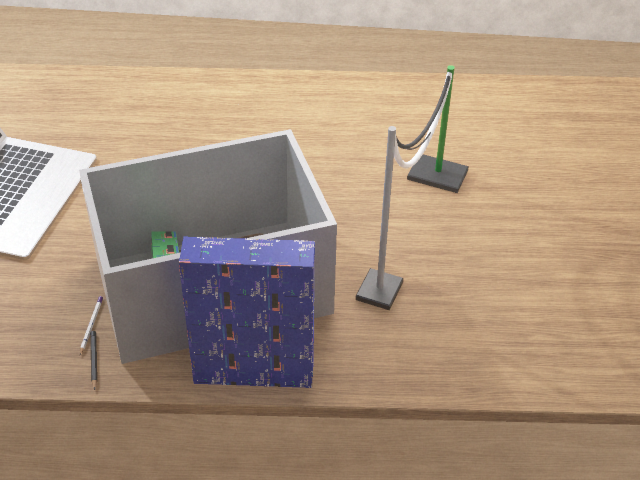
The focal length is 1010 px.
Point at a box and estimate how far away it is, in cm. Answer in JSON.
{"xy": [249, 310], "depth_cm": 154.8}
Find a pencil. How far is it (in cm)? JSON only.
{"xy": [91, 324], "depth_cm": 176.2}
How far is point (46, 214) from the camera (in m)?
1.96
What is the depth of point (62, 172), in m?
2.04
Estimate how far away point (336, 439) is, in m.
2.66
